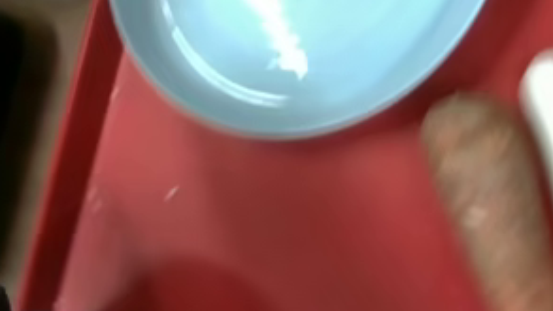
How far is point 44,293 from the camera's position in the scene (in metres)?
0.324

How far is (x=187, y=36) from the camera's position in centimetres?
28.7

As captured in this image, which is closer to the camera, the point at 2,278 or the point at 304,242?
the point at 304,242

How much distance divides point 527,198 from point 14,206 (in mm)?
269

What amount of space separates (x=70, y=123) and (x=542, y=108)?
0.218m

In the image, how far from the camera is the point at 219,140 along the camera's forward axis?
283 millimetres

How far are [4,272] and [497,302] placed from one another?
263 mm

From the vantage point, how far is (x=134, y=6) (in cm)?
28.8

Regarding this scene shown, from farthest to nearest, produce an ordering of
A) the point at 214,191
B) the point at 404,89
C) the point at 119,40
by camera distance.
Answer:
1. the point at 119,40
2. the point at 214,191
3. the point at 404,89

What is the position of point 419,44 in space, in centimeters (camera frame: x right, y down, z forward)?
(5.6, -4.4, 23.4)

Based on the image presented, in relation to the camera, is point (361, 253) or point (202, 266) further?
point (202, 266)

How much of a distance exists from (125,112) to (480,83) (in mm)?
172

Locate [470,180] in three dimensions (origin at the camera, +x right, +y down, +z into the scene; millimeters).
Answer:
(64, 8, 202)

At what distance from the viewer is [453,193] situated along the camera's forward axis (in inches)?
8.12

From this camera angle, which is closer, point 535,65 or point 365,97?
point 535,65

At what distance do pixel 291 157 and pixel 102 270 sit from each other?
118mm

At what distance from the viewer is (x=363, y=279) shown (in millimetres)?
253

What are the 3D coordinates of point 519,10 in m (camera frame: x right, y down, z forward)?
(0.092, -0.055, 0.223)

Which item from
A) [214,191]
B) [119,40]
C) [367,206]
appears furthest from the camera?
[119,40]

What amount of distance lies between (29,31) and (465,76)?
0.790 feet

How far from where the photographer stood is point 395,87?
0.751 feet

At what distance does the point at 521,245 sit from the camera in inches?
7.91

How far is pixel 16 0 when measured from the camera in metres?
0.346
